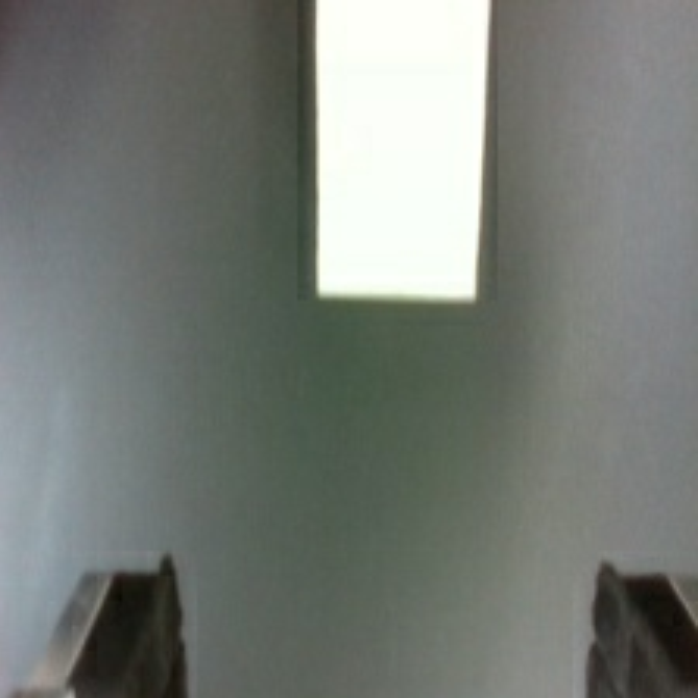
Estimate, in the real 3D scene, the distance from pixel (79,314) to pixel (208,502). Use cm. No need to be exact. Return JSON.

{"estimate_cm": 4}

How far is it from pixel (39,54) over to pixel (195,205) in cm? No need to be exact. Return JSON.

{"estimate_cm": 4}

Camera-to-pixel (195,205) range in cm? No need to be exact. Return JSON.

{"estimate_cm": 13}

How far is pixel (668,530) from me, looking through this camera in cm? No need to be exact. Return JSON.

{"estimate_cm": 14}

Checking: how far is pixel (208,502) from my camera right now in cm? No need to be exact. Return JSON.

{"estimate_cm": 14}

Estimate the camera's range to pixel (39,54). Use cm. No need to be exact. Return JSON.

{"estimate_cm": 12}

